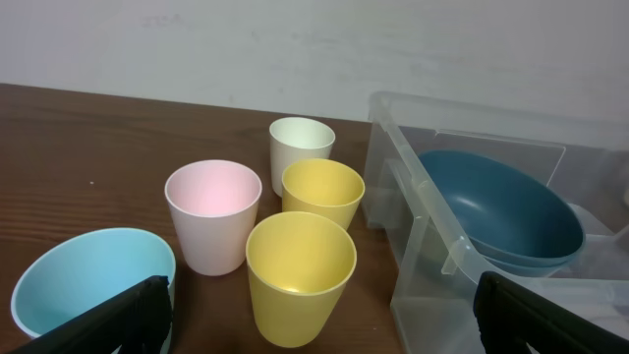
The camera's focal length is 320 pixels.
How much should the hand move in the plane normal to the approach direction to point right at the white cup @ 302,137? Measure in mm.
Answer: Left 18 mm, down 55 mm.
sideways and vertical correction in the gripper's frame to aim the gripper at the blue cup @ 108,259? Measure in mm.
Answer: Left 137 mm, down 68 mm.
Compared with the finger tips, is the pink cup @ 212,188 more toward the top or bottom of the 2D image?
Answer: Top.
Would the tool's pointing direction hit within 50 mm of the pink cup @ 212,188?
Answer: Nope.
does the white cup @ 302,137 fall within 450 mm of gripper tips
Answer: Yep.
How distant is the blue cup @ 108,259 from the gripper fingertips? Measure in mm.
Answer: ~179 mm.
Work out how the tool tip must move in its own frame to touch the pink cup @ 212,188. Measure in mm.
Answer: Left 96 mm, down 66 mm, forward 189 mm.
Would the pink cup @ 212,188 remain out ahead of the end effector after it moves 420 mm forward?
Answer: Nope.
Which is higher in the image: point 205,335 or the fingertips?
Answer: The fingertips.
